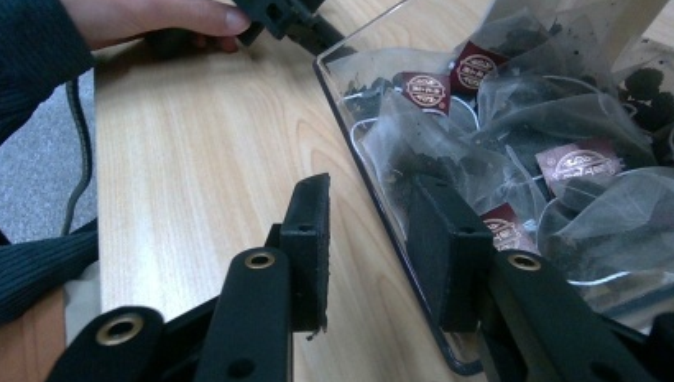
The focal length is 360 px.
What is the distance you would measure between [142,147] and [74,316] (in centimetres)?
11.6

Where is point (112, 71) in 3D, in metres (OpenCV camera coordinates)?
(-0.170, -0.090, 0.267)

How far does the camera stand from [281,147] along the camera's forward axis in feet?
0.741

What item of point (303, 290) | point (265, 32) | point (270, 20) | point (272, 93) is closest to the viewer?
point (303, 290)

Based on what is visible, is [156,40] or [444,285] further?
[156,40]

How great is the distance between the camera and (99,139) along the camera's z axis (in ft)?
0.739

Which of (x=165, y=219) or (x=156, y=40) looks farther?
(x=156, y=40)

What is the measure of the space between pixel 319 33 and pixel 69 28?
0.149 metres

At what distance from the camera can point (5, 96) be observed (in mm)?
210

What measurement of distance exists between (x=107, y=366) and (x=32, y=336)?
230mm

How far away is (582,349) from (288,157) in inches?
7.37

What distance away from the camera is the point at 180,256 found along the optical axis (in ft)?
0.588

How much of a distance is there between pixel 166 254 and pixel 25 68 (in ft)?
0.480

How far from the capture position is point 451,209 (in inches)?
3.34

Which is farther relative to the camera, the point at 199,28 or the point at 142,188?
the point at 199,28

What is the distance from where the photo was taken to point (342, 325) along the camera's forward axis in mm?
161

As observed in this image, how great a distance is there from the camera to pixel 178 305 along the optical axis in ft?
0.539

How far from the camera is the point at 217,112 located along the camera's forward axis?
242mm

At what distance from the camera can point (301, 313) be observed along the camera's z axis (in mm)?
80

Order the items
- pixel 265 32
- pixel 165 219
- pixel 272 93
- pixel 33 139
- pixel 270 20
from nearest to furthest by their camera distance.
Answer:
pixel 165 219 < pixel 270 20 < pixel 272 93 < pixel 265 32 < pixel 33 139

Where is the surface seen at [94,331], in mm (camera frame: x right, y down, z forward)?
(-38, 22, 56)

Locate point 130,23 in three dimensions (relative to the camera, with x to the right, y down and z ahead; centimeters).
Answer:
(-12.9, -10.4, 22.0)
